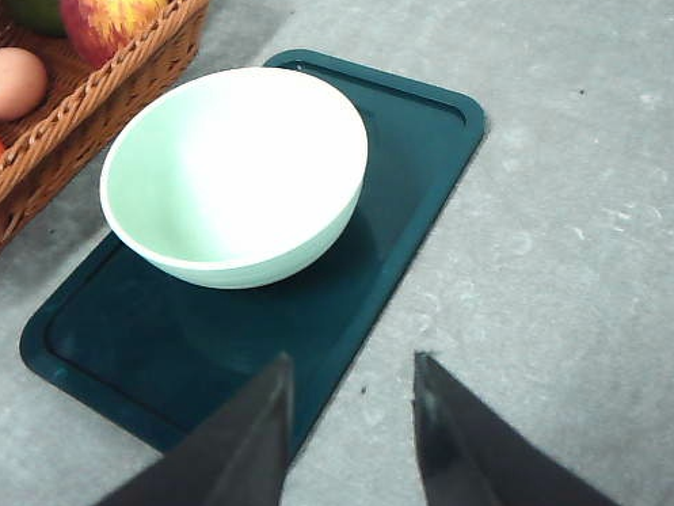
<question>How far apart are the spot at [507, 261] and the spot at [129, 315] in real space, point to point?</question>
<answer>20.4 cm</answer>
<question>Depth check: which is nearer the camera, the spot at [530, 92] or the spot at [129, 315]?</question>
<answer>The spot at [129, 315]</answer>
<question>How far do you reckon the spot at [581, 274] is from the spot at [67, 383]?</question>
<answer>26.6 cm</answer>
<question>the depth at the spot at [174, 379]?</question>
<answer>30.9 cm</answer>
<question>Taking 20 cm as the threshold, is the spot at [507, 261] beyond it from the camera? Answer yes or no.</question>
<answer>Yes</answer>
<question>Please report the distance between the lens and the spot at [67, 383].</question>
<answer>31.2 cm</answer>
